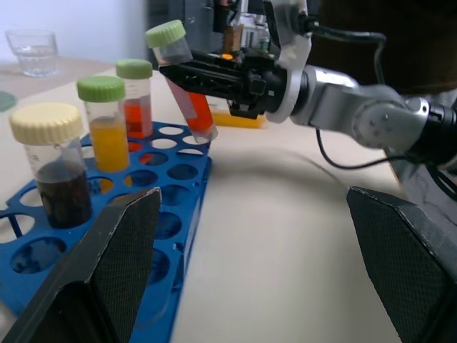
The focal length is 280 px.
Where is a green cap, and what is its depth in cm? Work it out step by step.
Position in the image: (94, 88)
Opposite edges: (77, 89), (124, 89)
Apparent size = 124 - 77 = 47 px
True size ≈ 3.3 cm
Depth = focal length * true size / apparent size = 280 * 3.3 / 47 = 19.7 cm
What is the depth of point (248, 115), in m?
0.286
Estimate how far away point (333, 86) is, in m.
0.268
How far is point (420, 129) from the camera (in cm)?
26.7
